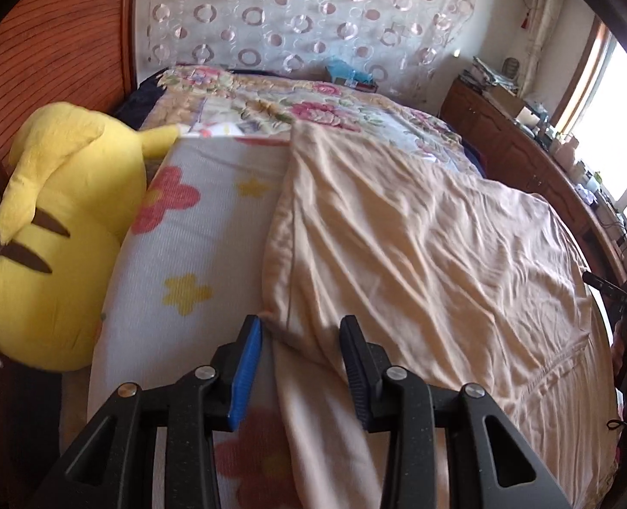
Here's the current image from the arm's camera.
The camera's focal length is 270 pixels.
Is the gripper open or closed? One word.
Open
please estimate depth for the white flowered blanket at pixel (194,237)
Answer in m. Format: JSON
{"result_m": 0.142}
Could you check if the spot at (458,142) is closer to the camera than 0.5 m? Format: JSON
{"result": false}
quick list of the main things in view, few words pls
beige garment, flowered bedding, yellow plush, wooden cabinet, curtain, gripper jaws
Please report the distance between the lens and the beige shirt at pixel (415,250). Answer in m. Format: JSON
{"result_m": 0.159}
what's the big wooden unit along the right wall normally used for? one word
Storage
